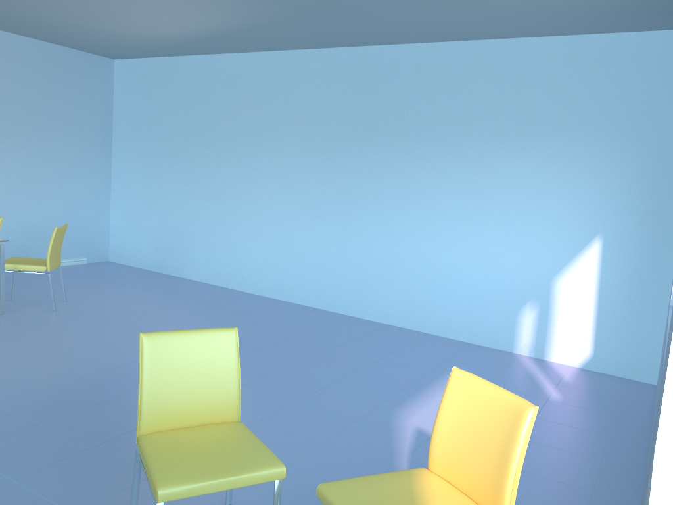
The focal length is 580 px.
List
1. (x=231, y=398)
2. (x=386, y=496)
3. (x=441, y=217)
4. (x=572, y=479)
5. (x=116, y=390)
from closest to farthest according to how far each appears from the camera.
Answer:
1. (x=386, y=496)
2. (x=231, y=398)
3. (x=572, y=479)
4. (x=116, y=390)
5. (x=441, y=217)

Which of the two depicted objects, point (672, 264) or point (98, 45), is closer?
point (672, 264)

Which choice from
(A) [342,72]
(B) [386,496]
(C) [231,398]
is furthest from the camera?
(A) [342,72]

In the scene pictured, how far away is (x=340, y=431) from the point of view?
2.96 meters

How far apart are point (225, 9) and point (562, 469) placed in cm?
392

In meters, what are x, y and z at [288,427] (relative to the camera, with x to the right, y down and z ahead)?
(-0.24, 0.89, 2.96)

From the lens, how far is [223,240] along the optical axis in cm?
632

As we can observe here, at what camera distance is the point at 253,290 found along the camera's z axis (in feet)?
20.1

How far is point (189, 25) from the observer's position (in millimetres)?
5154

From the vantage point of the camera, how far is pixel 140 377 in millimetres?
1945

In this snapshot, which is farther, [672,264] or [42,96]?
[42,96]

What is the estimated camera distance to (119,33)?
566cm

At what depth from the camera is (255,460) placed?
1806 mm

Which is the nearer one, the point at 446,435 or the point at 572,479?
the point at 446,435

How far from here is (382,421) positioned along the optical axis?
3.11 meters

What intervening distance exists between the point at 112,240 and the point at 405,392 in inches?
202

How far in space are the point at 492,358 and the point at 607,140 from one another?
184 cm

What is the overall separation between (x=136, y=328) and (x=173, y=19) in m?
2.62

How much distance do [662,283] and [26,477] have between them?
13.2 feet

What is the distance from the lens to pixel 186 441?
1.91m

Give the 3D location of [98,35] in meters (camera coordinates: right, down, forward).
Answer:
(-2.37, -2.17, 5.82)

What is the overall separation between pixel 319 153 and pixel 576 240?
8.04 feet

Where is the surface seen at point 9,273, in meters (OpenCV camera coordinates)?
(-3.47, 0.23, 6.19)
